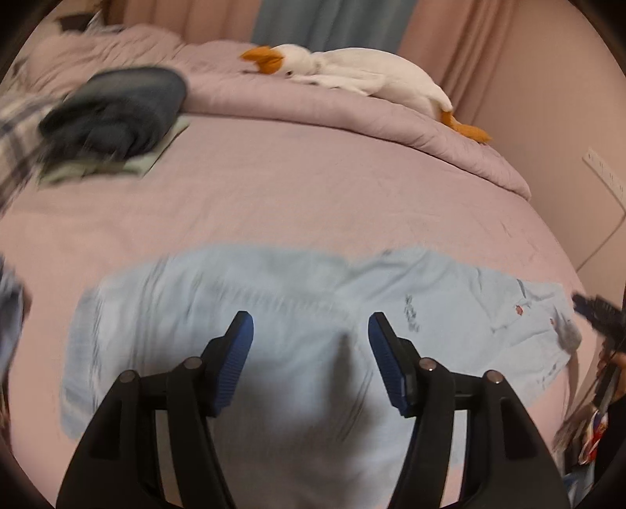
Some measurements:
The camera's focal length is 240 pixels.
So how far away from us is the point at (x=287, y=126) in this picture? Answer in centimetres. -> Somewhere near 41.0 cm.
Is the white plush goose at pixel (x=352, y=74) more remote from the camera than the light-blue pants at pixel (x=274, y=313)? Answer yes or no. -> yes
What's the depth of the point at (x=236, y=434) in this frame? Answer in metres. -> That's 0.102 m.
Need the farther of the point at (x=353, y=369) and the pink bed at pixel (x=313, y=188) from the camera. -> The pink bed at pixel (x=313, y=188) is further.
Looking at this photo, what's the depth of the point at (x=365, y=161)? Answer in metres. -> Roughly 0.384 m from the viewpoint.
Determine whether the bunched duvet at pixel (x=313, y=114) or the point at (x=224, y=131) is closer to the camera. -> The point at (x=224, y=131), by the look of it.
